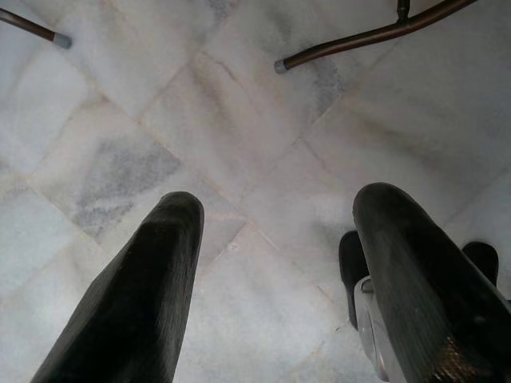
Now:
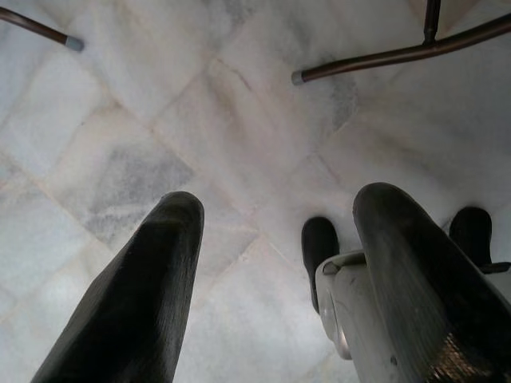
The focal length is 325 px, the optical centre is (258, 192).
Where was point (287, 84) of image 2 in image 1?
[271, 73]
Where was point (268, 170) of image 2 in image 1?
[255, 157]
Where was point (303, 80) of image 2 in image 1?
[286, 68]
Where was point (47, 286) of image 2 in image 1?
[34, 284]
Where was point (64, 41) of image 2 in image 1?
[52, 38]
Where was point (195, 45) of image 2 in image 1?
[180, 39]
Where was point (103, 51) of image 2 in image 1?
[90, 48]
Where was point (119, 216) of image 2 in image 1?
[107, 209]
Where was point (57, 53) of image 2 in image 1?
[46, 51]
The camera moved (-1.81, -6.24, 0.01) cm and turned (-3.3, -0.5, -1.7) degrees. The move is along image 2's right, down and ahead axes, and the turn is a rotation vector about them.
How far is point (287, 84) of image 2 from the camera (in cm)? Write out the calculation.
In image 1: (271, 73)
Lens distortion: small
Without the rotation = (271, 73) rotated by (3.3, 0.5, 1.7) degrees = (278, 52)
Parallax in y = 52 - 84 = -32 px
Pixels from centre = 52 - 192 = -140 px
Depth = (focal length * move down - pixels from centre * move ahead) / parallax = (325 * (-6.24) - (-140) * 0.01) / (-32) = (-2028 - (-1.4)) / (-32) = -2026.6 / (-32) = 63.3 cm
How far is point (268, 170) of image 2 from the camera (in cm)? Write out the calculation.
In image 1: (255, 157)
Lens distortion: small
Without the rotation = (255, 157) rotated by (3.3, 0.5, 1.7) degrees = (259, 138)
Parallax in y = 138 - 170 = -32 px
Pixels from centre = 138 - 192 = -54 px
Depth = (focal length * move down - pixels from centre * move ahead) / parallax = (325 * (-6.24) - (-54) * 0.01) / (-32) = (-2028 - (-0.54)) / (-32) = -2027.46 / (-32) = 63.4 cm
